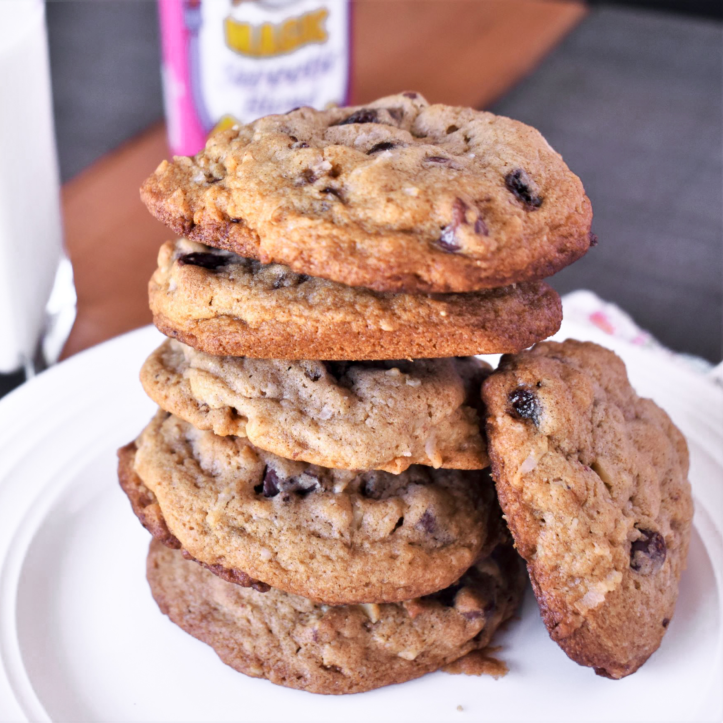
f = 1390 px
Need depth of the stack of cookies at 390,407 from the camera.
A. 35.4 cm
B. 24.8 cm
B. 24.8 cm
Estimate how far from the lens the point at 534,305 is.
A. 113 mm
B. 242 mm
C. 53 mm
B. 242 mm
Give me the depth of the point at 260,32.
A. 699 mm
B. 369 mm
B. 369 mm
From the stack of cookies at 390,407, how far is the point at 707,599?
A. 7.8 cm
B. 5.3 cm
A. 7.8 cm
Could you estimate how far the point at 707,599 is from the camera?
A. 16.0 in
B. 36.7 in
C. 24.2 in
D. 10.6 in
D. 10.6 in
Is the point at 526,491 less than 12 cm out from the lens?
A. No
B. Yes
A. No
